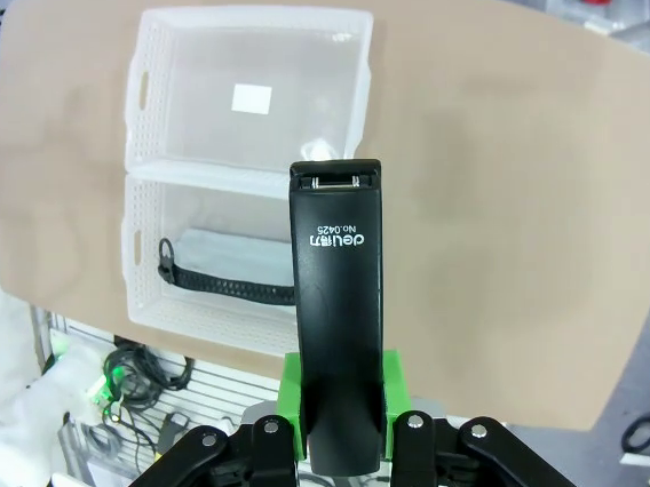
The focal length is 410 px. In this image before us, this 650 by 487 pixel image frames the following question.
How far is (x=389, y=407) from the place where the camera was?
0.370 ft

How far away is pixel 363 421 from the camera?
125mm

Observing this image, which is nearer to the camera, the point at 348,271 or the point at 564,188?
the point at 348,271

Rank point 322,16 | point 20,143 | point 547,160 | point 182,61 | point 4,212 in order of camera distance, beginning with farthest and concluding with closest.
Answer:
point 4,212, point 20,143, point 182,61, point 547,160, point 322,16

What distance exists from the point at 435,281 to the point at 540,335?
18.3 cm

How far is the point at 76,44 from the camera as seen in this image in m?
0.53

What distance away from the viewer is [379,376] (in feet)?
0.40

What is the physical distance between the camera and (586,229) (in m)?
0.49

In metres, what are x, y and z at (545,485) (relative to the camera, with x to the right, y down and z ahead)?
(0.052, 0.057, 0.076)

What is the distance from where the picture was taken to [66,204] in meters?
0.60

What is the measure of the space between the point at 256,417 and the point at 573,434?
199.8 cm

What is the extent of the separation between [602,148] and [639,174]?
0.07 meters

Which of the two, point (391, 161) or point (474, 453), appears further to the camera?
point (391, 161)

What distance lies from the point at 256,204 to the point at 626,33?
1164mm

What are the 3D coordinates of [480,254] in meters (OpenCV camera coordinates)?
(0.204, 0.013, 0.522)

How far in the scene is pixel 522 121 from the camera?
0.47 meters

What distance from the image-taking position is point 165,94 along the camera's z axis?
522 millimetres

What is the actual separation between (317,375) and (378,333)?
2.3cm

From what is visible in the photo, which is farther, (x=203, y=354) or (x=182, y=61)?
(x=203, y=354)

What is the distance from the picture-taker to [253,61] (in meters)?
0.50

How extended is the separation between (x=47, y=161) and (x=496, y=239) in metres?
0.71

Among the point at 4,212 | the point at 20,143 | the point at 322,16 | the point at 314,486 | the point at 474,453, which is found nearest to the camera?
the point at 474,453

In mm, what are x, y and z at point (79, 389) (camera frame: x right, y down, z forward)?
(-532, 307, 747)
